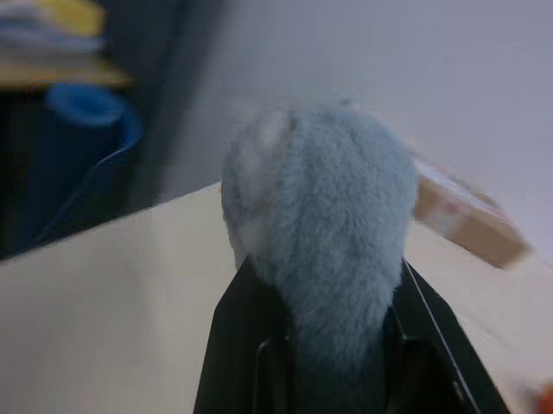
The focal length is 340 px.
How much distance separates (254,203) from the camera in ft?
0.231

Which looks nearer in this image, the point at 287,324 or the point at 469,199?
the point at 287,324

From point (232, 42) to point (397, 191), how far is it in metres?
0.829

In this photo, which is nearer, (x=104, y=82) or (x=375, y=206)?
(x=375, y=206)

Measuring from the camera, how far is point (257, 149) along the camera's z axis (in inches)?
2.95

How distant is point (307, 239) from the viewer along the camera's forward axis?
6.3cm

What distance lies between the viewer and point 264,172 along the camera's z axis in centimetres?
7.1

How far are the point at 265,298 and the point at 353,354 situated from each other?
0.72 inches

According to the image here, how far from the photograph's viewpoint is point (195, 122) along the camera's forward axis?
0.900 m

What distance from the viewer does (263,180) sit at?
70 mm

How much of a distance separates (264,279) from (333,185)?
0.88 inches

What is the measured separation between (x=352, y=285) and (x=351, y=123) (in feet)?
0.117

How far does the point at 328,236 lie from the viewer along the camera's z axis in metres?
0.062

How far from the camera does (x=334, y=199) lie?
6.4 centimetres

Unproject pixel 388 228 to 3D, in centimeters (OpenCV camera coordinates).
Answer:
(2.1, 0.4, 6.5)

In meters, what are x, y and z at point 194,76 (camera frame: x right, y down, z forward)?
(-0.205, -0.332, 0.851)

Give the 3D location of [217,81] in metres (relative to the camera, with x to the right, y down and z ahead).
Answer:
(-0.146, -0.313, 0.838)

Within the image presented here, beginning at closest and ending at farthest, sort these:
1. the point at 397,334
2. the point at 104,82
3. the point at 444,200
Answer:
the point at 397,334 → the point at 444,200 → the point at 104,82

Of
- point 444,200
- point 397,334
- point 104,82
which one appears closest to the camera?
point 397,334

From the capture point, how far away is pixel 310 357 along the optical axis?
60 mm

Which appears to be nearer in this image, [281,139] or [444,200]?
[281,139]

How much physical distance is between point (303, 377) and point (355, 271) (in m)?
0.021

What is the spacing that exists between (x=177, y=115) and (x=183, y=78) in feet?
0.321
